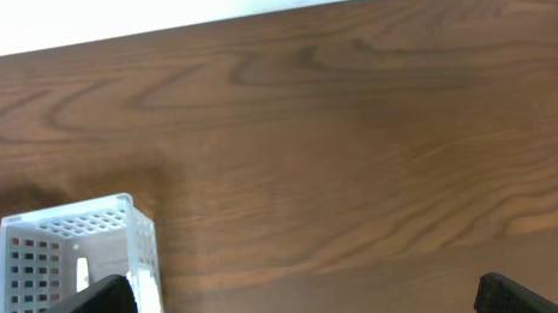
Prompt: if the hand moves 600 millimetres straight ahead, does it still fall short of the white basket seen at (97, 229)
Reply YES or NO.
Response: NO

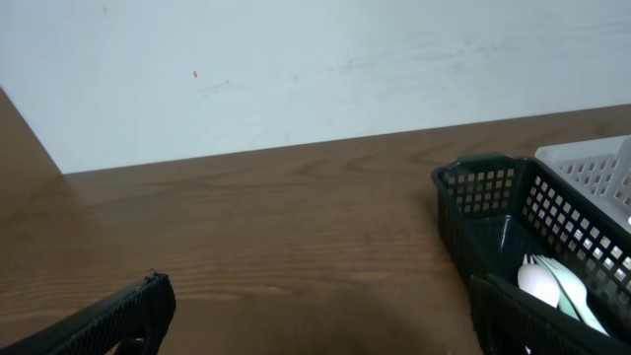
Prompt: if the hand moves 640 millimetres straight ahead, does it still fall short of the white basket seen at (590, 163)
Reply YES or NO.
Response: NO

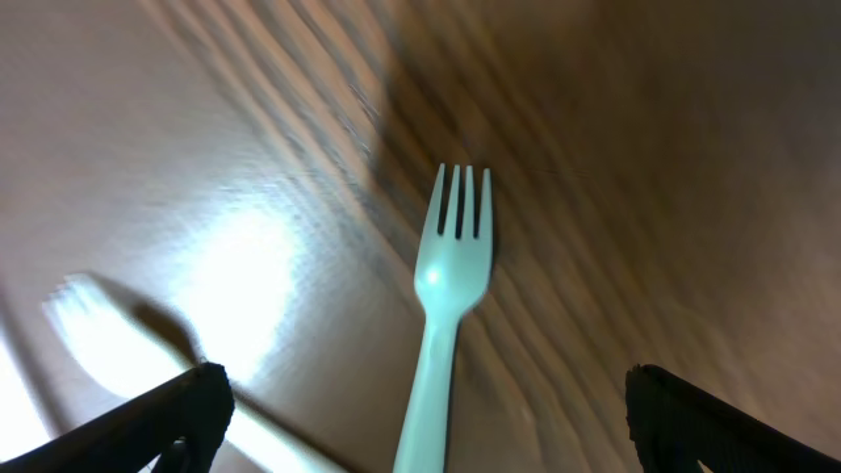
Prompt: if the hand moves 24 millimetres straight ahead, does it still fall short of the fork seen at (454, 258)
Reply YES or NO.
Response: YES

